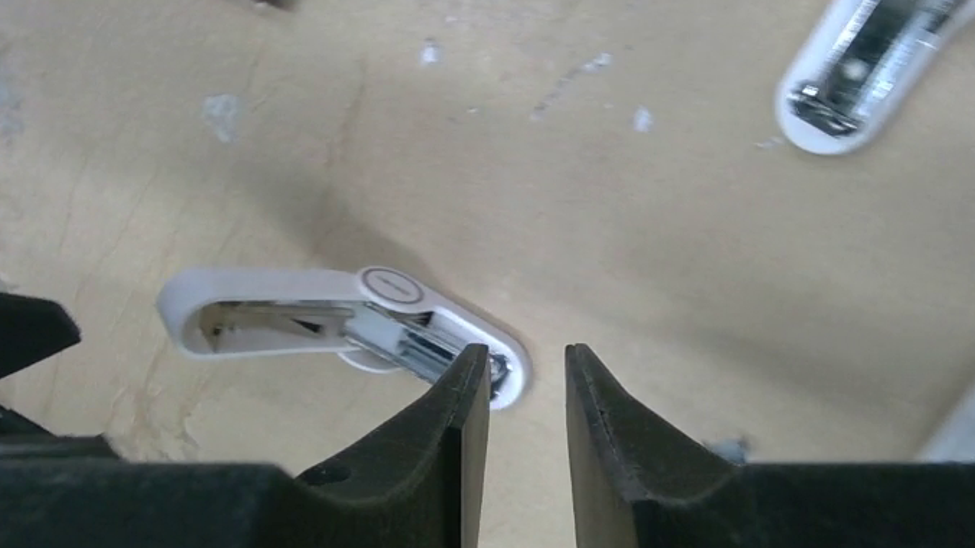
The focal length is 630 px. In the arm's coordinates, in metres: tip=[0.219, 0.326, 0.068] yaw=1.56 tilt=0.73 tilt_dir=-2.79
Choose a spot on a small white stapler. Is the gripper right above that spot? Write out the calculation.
Small white stapler: pixel (366, 316)
Where the gripper would land: (582, 299)
Offset right in the picture ≈ -0.067 m
Offset up in the picture ≈ -0.006 m
Picture right, in the arm's axes = (cos(yaw), sin(yaw)) = (cos(1.56), sin(1.56)) = (0.011, 1.000)
Picture up, in the arm's axes = (-sin(yaw), cos(yaw)) = (-1.000, 0.011)
Move = offset right * picture right + offset up * picture up = -0.067 * (0.011, 1.000) + (-0.006) * (-1.000, 0.011) = (0.005, -0.067) m
New position = tip + move = (0.219, 0.326) + (0.005, -0.067) = (0.224, 0.259) m
Length of the move = sqrt(0.005^2 + (-0.067)^2) = 0.067 m
Lined up (within 0.02 m)? 0.067 >= 0.02, so no
